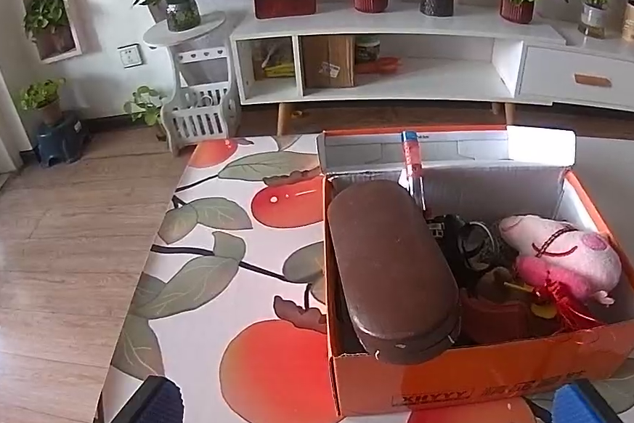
In the image, should the pink plush pig move up or down to reach the open orange cardboard box at pixel [484, 385]?
down

I need to know whether the brown case at pixel [390, 269] is narrow enough for fingers that open to 0.026 meters. Is it? (yes/no)
no

one word, left or right: which side of the pink plush pig is the brown case at pixel [390, 269] on in the picture?
left

quick one: in the image, would the brown case at pixel [390, 269] go down or up to get to the open orange cardboard box at pixel [484, 385]?
down

